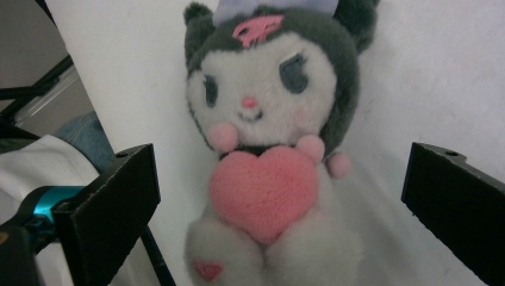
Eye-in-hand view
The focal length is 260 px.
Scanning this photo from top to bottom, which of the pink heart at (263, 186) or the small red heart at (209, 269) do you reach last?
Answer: the small red heart
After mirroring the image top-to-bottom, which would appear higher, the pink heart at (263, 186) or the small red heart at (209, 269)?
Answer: the small red heart
